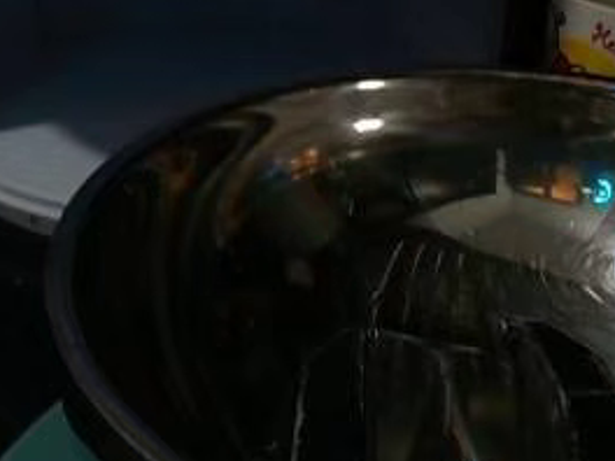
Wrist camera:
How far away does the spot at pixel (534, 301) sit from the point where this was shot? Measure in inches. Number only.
9
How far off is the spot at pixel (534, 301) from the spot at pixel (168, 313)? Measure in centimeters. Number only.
9
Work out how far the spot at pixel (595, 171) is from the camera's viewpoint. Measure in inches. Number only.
9
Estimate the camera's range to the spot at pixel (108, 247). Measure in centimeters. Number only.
18
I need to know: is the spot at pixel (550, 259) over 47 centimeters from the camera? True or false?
False
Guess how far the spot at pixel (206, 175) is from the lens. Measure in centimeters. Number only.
22
